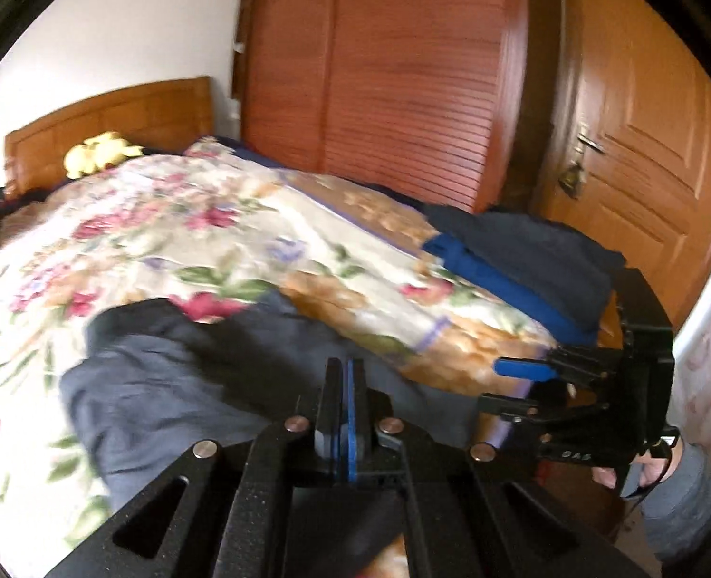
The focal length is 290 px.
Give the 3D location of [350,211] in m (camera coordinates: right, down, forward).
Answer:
(-0.012, -0.180, 0.666)

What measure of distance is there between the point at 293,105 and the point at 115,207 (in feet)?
2.712

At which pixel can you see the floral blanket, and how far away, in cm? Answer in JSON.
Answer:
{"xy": [175, 224], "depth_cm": 63.1}

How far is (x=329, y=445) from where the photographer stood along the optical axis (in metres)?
0.073

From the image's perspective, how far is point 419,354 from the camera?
387 millimetres

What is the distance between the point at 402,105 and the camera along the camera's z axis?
729 mm

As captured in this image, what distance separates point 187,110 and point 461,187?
1636mm

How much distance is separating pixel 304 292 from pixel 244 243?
211 mm

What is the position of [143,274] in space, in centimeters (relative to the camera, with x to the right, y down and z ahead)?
(-41.1, -3.1, 46.3)

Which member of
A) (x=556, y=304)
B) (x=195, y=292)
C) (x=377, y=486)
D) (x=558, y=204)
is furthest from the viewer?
(x=558, y=204)

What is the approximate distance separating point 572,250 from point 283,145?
4.009 feet

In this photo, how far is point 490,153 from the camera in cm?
60.8

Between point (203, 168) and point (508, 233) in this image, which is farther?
point (203, 168)

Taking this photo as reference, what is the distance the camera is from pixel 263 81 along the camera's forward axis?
114.1 centimetres

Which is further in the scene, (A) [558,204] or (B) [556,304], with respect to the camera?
(A) [558,204]

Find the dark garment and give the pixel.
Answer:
[175, 386]

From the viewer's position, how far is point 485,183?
0.651m

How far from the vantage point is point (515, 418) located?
0.605ft

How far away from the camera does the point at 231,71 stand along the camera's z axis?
141.8 centimetres
